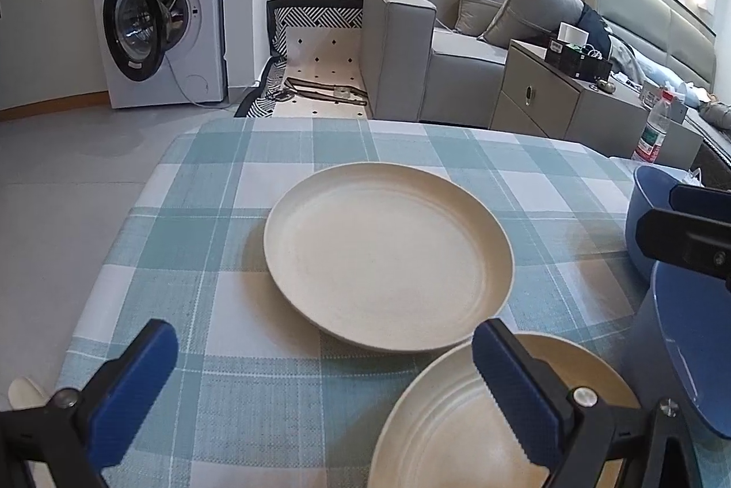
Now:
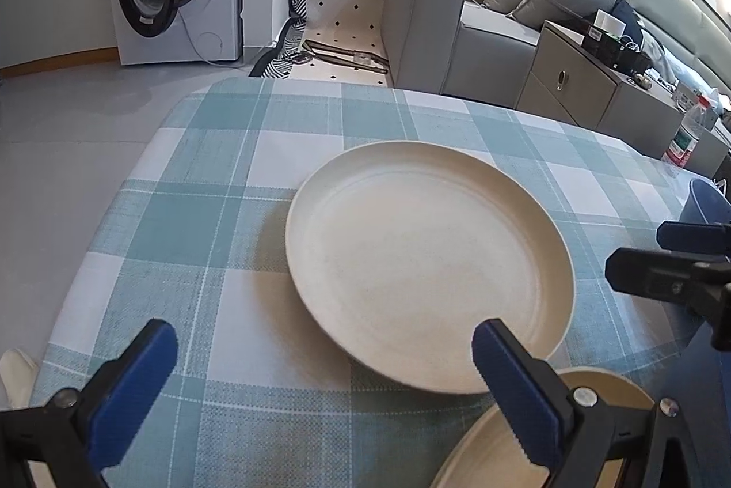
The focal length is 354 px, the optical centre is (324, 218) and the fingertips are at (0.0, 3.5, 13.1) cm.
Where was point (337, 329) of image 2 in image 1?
[310, 311]
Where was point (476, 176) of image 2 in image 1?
[427, 187]
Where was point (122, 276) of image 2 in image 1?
[134, 281]
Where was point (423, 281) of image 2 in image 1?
[380, 272]
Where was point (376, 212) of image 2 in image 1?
[339, 221]
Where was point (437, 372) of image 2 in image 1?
[391, 338]
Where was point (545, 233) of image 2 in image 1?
[489, 230]
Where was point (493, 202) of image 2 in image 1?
[443, 207]
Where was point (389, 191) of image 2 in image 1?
[350, 204]
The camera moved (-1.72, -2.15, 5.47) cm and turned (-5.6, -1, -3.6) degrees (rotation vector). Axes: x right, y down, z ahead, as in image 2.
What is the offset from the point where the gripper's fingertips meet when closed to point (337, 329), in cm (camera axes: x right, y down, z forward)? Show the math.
Same point in image 1: (310, 311)
Lens distortion: small
Corrected for the turn = (310, 311) rotated by (5.6, 1, 3.6) degrees = (312, 274)
Disparity in y = 274 - 329 = -55 px
Pixels from centre = 274 - 218 = 56 px
Depth = (focal length * move down - pixels from centre * move ahead) / disparity = (354 * (-2.15) - 56 * 5.47) / (-55) = (-761.1 - 306.32) / (-55) = -1067.42 / (-55) = 19.4 cm
Right of the camera ≈ 0.7 cm
Down from the camera ≈ 6.4 cm
From the fingertips = (right, down, depth) - fingertips = (0.7, 6.4, 19.4) - (0.0, 3.5, 13.1) = (0.7, 2.9, 6.3) cm
Between the fingers? no
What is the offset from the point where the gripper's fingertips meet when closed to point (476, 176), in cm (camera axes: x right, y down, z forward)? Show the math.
Same point in image 1: (427, 187)
Lens distortion: too large to triangulate
Depth by eye ≈ 26.7 cm
Right of the camera ≈ 12.3 cm
Down from the camera ≈ -3.4 cm
From the fingertips = (right, down, depth) - fingertips = (12.3, -3.4, 26.7) - (0.0, 3.5, 13.1) = (12.3, -6.9, 13.6) cm
Between the fingers? no
